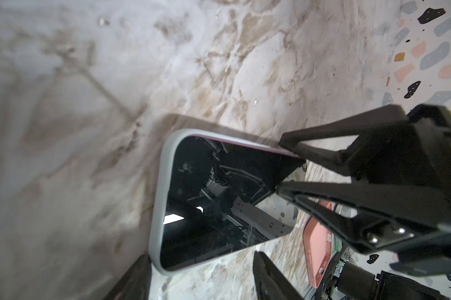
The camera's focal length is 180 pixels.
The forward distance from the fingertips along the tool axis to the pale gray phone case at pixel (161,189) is 14 millimetres.
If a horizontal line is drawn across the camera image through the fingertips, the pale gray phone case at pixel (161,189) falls above it.
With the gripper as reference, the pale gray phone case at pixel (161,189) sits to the left.
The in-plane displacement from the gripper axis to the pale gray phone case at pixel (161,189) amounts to 20 millimetres to the left and 36 millimetres up.
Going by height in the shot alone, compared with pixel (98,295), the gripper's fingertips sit higher.
